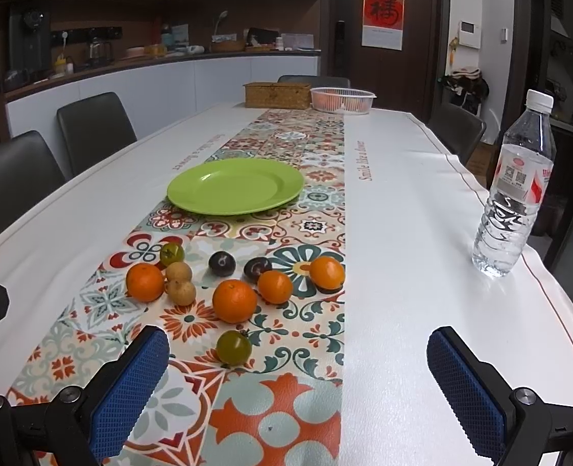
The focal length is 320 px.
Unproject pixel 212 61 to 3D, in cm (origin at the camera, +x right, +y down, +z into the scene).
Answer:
(-53.7, -121.4, 196.1)

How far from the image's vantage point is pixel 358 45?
2154 mm

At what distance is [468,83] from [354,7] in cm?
106.6

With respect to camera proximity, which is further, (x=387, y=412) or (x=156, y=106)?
(x=156, y=106)

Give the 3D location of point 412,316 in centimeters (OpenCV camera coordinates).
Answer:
(12.1, 8.0, 27.8)

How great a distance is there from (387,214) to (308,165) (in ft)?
0.730

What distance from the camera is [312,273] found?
309 millimetres

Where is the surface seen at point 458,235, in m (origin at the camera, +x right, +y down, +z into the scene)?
(0.244, 0.003, 0.401)

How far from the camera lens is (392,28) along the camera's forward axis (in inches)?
79.52

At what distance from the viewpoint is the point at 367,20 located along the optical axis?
2026mm

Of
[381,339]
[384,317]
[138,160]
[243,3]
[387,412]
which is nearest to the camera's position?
[387,412]

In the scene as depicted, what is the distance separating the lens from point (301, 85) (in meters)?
1.130

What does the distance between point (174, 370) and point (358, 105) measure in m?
1.123

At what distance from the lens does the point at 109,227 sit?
16.34 inches

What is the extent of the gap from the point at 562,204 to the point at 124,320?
255.7cm

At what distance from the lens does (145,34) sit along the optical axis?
1889 millimetres

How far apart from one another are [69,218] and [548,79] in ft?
8.591

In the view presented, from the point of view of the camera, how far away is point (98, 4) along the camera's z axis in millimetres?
1296

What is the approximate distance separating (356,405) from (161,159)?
2.111 feet

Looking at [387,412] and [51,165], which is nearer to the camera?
[387,412]

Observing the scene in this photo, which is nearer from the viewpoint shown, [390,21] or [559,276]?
[559,276]

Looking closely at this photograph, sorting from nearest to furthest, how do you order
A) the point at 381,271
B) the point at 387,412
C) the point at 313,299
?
the point at 387,412 → the point at 313,299 → the point at 381,271

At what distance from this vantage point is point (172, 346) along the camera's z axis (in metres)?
0.248
